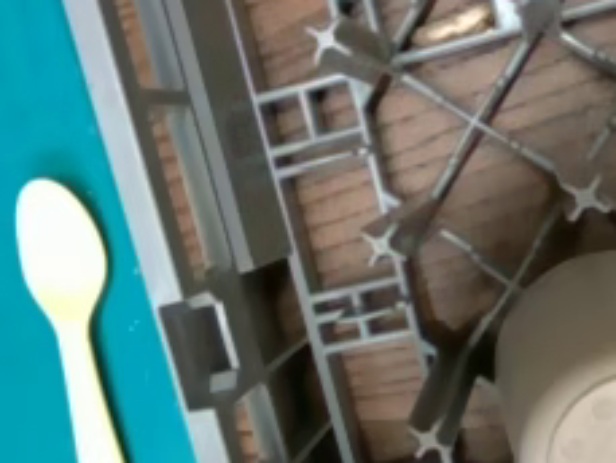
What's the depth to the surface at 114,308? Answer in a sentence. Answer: The surface at 114,308 lies at roughly 343 millimeters from the camera.
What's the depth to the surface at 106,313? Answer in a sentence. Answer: The surface at 106,313 lies at roughly 344 millimeters from the camera.
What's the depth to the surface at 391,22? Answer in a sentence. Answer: The surface at 391,22 lies at roughly 302 millimeters from the camera.
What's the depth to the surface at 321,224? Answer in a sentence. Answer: The surface at 321,224 lies at roughly 316 millimeters from the camera.
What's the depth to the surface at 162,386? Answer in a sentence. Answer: The surface at 162,386 lies at roughly 343 millimeters from the camera.
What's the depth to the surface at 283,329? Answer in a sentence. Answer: The surface at 283,329 lies at roughly 303 millimeters from the camera.
